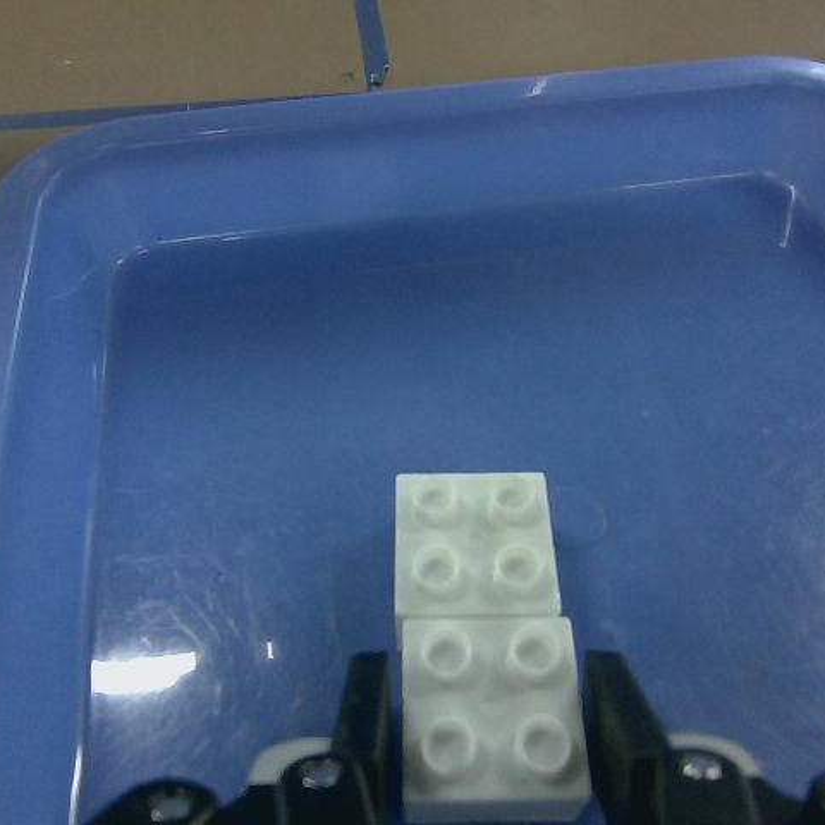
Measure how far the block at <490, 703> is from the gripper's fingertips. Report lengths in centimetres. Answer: 2 cm
